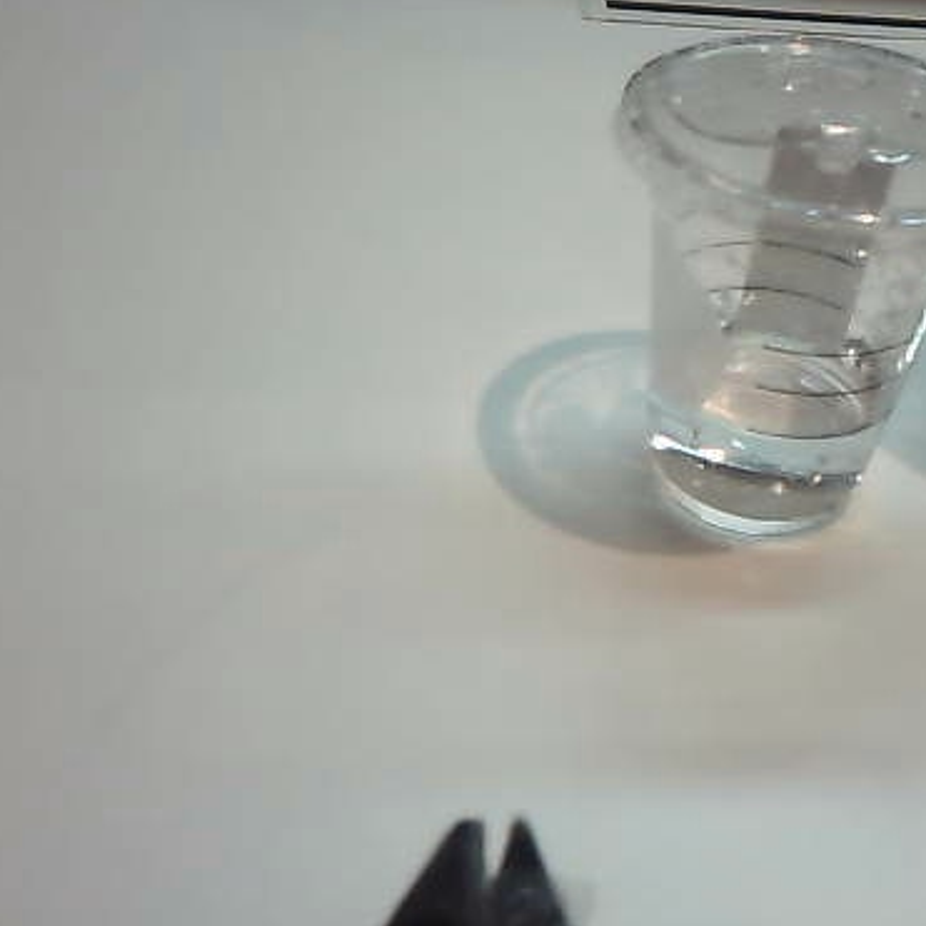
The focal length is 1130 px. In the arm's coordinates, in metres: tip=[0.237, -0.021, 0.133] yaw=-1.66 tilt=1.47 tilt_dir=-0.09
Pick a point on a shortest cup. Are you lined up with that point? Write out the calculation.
Shortest cup: pixel (807, 285)
Spot straight below the gripper: below the image
Gap right in the image ≈ 0.053 m
Gap up in the image ≈ 0.161 m
Image right, in the arm's axes = (cos(yaw), sin(yaw)) = (cos(-1.66), sin(-1.66)) = (-0.089, -0.996)
Image up, in the arm's axes = (-sin(yaw), cos(yaw)) = (0.996, -0.089)
Move = gap right * image right + gap up * image up = 0.053 * (-0.089, -0.996) + 0.161 * (0.996, -0.089) = (0.156, -0.067) m
New position = tip + move = (0.237, -0.021) + (0.156, -0.067) = (0.393, -0.088) m
Distance to move = sqrt(0.156^2 + (-0.067)^2) = 0.170 m
Lined up (within 0.02 m)? 0.170 >= 0.02, so no
